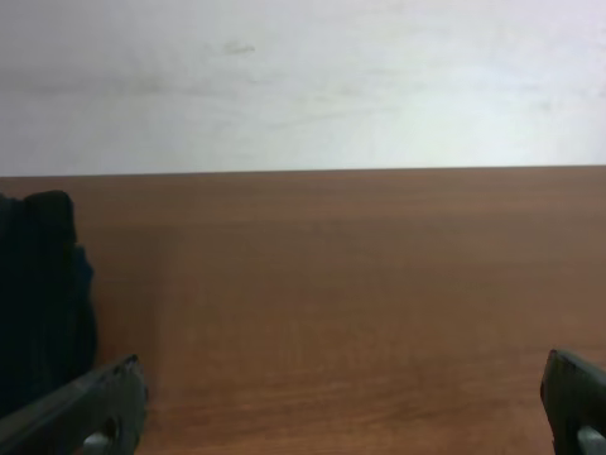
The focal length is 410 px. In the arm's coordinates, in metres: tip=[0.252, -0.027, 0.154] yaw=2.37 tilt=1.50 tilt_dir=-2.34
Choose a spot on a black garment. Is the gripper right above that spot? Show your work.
Black garment: pixel (19, 327)
Where the gripper would land: below the image
Error right in the image ≈ -0.194 m
Error up in the image ≈ 0.114 m
Image right, in the arm's axes = (cos(yaw), sin(yaw)) = (cos(2.37), sin(2.37)) = (-0.717, 0.697)
Image up, in the arm's axes = (-sin(yaw), cos(yaw)) = (-0.697, -0.717)
Move = error right · image right + error up · image up = -0.194 · (-0.717, 0.697) + 0.114 · (-0.697, -0.717) = (0.060, -0.217) m
New position = tip + move = (0.252, -0.027) + (0.060, -0.217) = (0.312, -0.244) m
Distance to move = √(0.060² + (-0.217)²) = 0.225 m
Lined up (within 0.02 m)? 0.225 ≥ 0.02, so no
